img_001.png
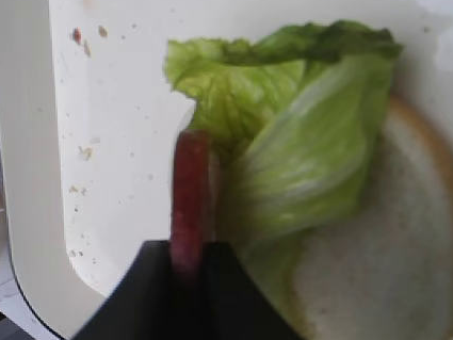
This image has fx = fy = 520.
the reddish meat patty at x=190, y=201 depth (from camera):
4.1 inches
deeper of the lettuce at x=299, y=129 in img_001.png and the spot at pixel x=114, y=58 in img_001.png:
The spot at pixel x=114, y=58 in img_001.png
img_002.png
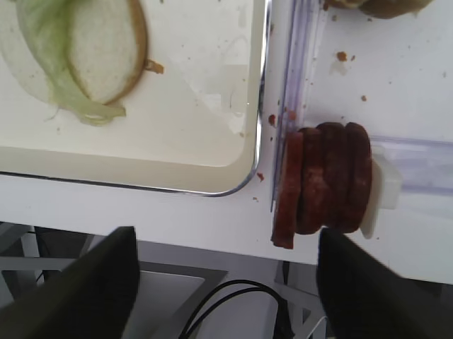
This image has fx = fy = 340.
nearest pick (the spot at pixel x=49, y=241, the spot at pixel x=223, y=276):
The spot at pixel x=223, y=276
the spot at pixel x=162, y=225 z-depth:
10.4 inches
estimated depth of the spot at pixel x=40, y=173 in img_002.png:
9.1 inches
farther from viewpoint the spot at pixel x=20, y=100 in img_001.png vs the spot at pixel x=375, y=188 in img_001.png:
The spot at pixel x=20, y=100 in img_001.png
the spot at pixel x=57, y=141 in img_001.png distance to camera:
9.0 inches
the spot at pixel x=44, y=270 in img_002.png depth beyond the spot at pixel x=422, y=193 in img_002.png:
10.2 inches
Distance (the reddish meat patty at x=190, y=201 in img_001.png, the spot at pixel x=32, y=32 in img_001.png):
5.3 inches
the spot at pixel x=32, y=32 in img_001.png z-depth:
8.0 inches
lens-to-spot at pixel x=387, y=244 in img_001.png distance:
5.3 inches
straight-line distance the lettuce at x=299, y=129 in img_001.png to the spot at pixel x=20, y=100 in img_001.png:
5.6 inches
